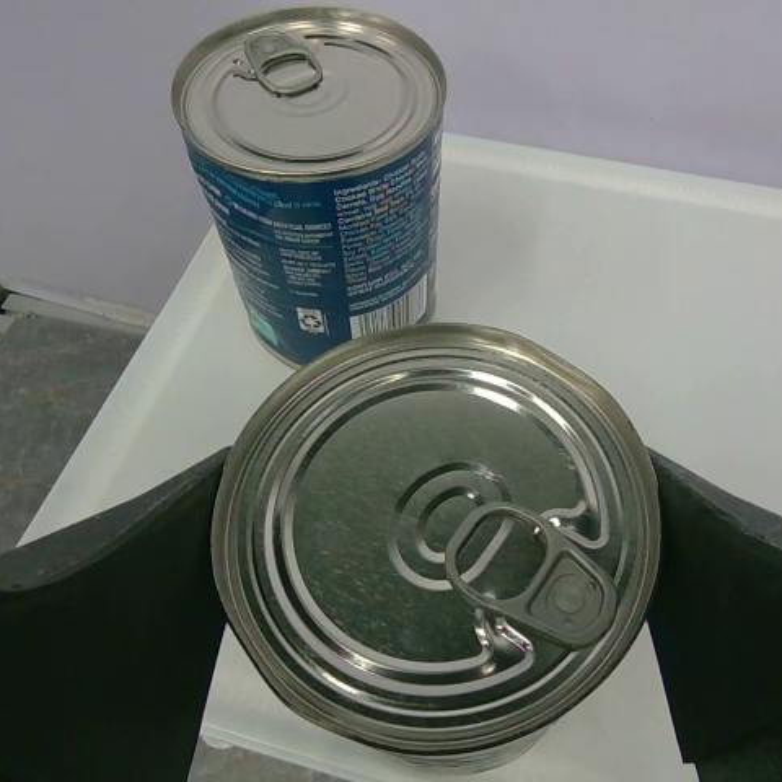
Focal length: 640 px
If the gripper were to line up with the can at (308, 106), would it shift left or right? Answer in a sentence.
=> Relative to the gripper, the can at (308, 106) is on the left.
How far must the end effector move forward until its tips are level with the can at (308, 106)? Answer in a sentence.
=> For the fingertips to be even with the can at (308, 106), the arm must advance 11.8 centimeters.
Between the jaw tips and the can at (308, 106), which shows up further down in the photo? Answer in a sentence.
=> The jaw tips are further down in the photo.
